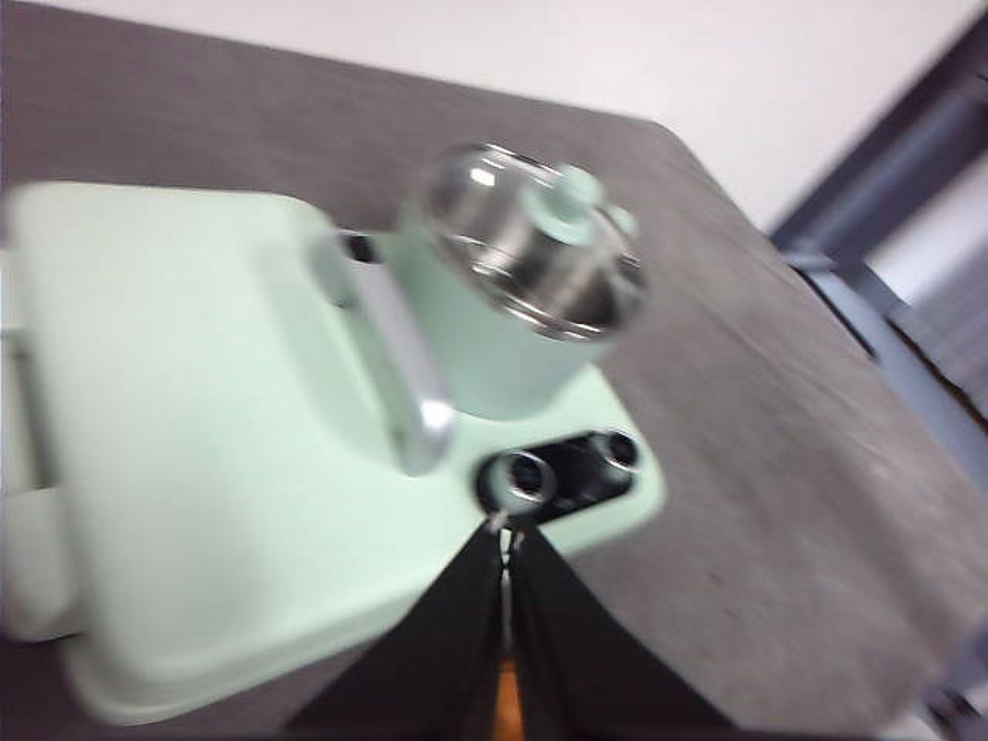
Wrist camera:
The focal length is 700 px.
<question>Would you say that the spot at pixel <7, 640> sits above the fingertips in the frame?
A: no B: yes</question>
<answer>A</answer>
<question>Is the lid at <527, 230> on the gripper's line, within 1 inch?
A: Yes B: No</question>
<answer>A</answer>
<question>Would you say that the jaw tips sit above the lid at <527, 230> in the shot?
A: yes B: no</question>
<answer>B</answer>
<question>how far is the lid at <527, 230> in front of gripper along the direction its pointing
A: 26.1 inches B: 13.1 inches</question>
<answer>B</answer>
